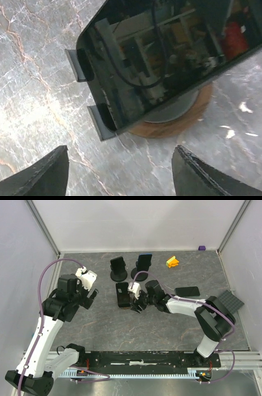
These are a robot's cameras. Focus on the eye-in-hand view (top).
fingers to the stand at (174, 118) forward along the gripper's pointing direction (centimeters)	5.0
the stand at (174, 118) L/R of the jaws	right
